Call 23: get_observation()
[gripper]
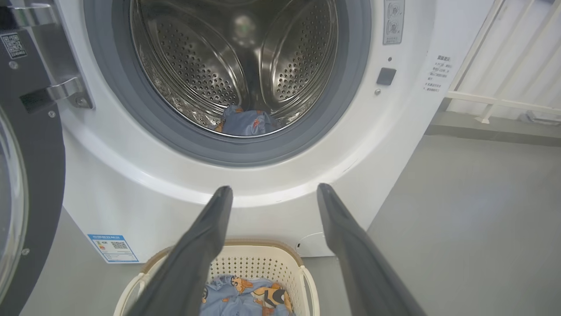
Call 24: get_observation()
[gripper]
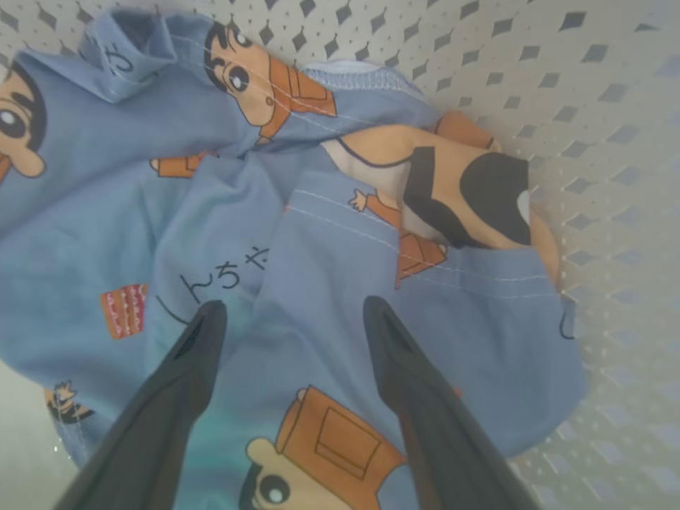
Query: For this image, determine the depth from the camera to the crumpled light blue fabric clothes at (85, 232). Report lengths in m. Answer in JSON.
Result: {"estimate_m": 0.097}
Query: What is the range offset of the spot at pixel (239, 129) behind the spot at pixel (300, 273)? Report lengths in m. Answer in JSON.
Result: {"estimate_m": 0.022}
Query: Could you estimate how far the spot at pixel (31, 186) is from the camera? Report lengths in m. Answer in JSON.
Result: {"estimate_m": 0.096}
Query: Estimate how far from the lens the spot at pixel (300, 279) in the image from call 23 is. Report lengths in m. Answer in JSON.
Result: {"estimate_m": 0.385}
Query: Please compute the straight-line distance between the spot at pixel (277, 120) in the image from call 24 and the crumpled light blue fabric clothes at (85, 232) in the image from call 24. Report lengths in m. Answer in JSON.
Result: {"estimate_m": 0.071}
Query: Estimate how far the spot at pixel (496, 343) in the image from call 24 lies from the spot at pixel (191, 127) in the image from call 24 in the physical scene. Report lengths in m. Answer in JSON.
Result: {"estimate_m": 0.120}
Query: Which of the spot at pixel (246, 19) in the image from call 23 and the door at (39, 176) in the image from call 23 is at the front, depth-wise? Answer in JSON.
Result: {"estimate": "door at (39, 176) in the image from call 23"}
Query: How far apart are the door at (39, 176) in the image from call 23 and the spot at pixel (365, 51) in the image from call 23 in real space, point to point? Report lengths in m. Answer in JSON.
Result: {"estimate_m": 0.396}
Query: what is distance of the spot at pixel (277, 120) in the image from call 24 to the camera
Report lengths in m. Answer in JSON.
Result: {"estimate_m": 0.120}
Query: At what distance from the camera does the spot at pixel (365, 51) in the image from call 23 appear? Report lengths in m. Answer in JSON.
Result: {"estimate_m": 0.270}
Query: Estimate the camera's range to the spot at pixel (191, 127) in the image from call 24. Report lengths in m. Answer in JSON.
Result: {"estimate_m": 0.114}
